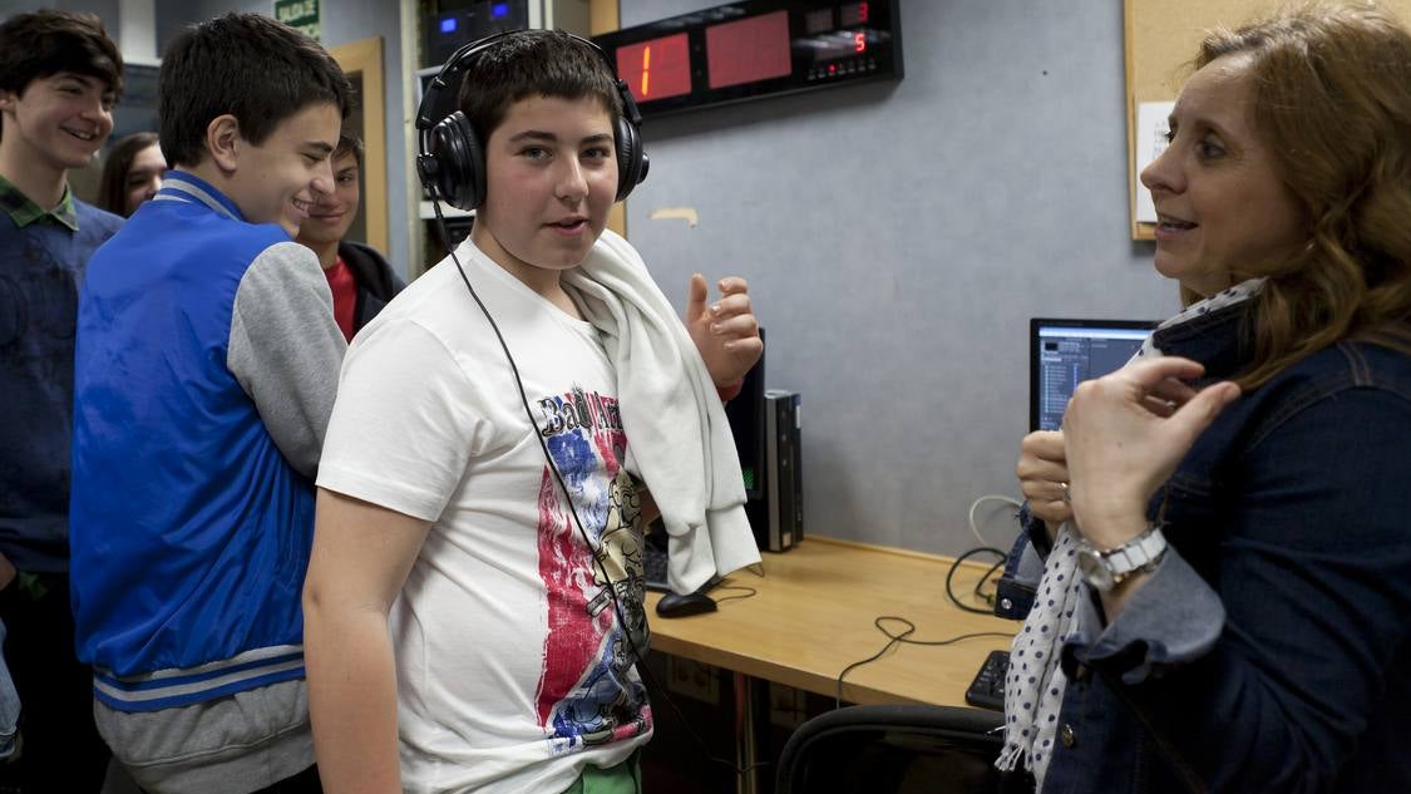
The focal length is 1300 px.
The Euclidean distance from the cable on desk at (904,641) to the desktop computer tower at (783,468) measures 0.49 m.
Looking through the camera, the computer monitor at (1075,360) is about 1.86 m away.
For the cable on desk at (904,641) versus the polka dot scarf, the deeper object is the cable on desk.
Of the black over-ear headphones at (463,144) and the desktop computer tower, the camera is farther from the desktop computer tower.
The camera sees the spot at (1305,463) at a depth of 0.87 m.
